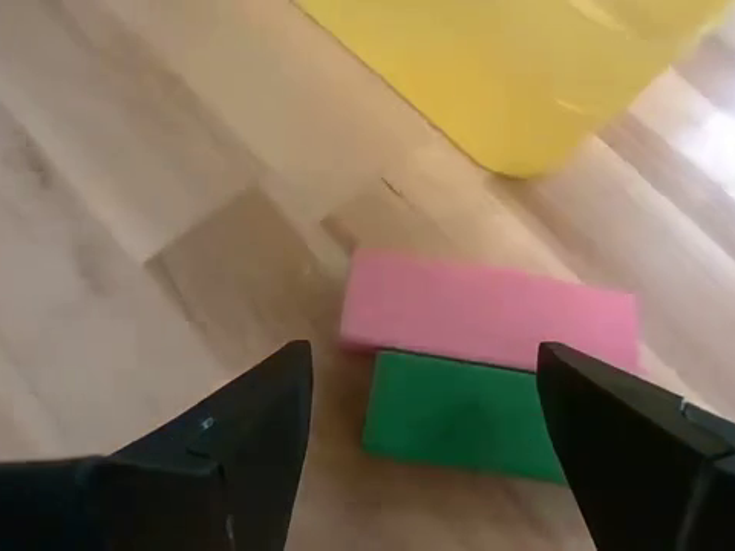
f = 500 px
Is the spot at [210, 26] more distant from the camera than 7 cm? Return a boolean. True
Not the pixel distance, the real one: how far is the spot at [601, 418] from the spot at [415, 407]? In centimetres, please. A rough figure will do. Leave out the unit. 4
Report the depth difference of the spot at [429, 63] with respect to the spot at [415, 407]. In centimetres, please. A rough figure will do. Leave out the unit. 4
